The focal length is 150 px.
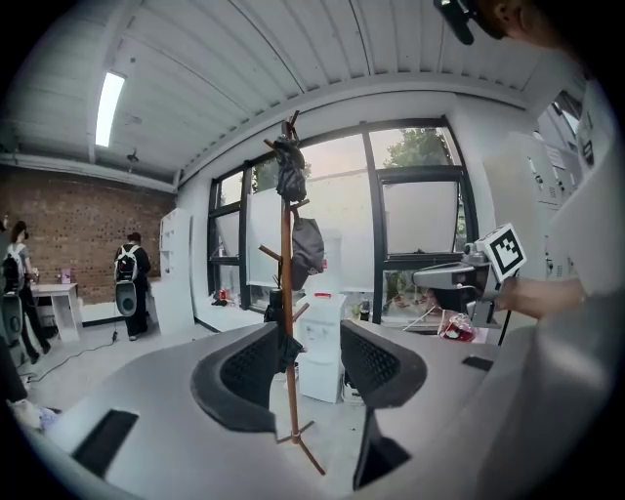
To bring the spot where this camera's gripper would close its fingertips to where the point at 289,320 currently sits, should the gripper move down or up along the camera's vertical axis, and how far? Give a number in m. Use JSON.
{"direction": "down", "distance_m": 0.180}

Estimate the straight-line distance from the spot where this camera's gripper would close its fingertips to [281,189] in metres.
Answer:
0.383

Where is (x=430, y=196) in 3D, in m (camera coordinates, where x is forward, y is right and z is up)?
(1.151, 1.152, 0.515)

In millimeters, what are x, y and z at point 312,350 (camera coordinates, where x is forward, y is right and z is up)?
(890, 8, -682)

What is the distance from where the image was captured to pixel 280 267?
1.532 ft

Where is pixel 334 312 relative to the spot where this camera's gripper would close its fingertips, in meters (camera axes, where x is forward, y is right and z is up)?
(0.729, 0.134, -0.325)

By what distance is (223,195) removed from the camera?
7.382ft

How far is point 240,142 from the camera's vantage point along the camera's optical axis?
1.648 meters

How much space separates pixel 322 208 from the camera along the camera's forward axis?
5.044ft

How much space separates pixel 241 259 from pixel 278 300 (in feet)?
5.567

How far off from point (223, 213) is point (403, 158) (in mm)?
2560

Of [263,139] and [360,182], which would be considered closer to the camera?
[360,182]

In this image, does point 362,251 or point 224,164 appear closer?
point 362,251

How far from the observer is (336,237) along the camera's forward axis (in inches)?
37.02

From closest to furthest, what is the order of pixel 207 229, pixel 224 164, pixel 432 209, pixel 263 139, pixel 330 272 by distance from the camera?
pixel 330 272, pixel 432 209, pixel 263 139, pixel 224 164, pixel 207 229

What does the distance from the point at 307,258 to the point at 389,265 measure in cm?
103.3

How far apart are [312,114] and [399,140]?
0.980 metres

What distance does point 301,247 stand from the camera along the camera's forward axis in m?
0.469

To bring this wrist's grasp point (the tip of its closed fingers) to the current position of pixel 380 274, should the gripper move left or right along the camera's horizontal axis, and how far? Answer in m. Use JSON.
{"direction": "right", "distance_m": 0.615}

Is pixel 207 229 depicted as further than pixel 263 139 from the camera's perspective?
Yes

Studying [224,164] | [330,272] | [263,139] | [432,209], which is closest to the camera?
[330,272]

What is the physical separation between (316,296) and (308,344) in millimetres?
342

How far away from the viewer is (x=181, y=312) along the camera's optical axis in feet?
5.687

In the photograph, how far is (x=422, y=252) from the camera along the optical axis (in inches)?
47.38

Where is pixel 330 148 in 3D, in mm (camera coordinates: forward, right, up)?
(1528, 232, 1191)

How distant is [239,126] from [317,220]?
1.711 meters

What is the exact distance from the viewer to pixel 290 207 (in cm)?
48.2
